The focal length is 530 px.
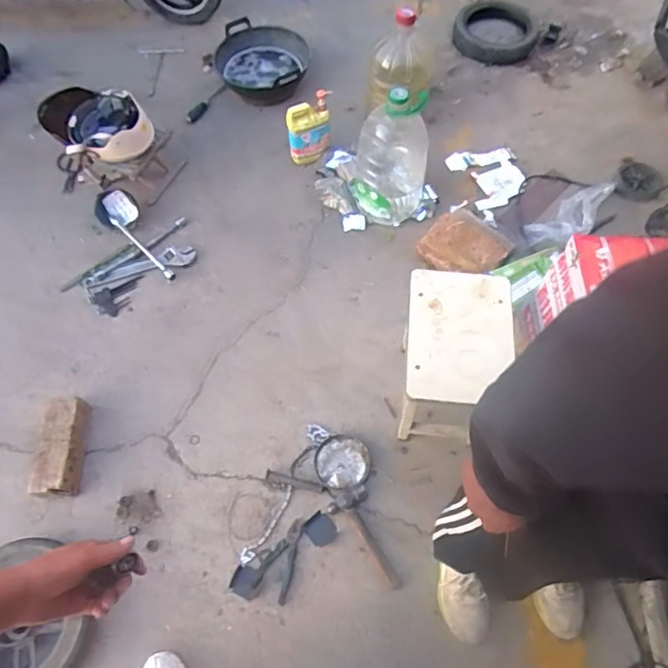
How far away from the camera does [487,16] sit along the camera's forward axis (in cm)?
228.7

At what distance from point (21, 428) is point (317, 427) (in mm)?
808

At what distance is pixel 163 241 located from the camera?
1.74 meters

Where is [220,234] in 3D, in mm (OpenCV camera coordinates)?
(-377, -330, 1775)

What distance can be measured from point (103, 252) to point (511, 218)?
1.35 m

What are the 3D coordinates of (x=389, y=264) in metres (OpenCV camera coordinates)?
(0.175, -0.219, 1.693)

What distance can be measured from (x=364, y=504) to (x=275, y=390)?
402 mm

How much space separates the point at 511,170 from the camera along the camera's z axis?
1.92 m

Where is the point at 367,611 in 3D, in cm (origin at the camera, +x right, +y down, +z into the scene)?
(7.9, 65.0, 125.5)

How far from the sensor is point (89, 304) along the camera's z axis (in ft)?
5.37

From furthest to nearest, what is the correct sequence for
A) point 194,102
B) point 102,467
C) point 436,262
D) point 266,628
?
point 194,102 > point 436,262 > point 102,467 > point 266,628

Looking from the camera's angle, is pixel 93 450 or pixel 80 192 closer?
pixel 93 450

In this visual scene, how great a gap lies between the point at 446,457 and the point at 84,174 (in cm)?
142.9

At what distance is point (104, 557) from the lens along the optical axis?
579 mm

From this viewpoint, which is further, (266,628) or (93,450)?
(93,450)

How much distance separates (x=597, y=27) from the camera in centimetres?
237.8

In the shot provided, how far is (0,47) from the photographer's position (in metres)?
1.87

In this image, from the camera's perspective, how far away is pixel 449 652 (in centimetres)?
120.6

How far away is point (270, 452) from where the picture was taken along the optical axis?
4.765ft

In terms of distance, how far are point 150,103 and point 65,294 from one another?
849mm

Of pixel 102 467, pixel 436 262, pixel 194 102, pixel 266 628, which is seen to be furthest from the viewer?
pixel 194 102

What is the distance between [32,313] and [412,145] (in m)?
1.27

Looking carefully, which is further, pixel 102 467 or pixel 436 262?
pixel 436 262
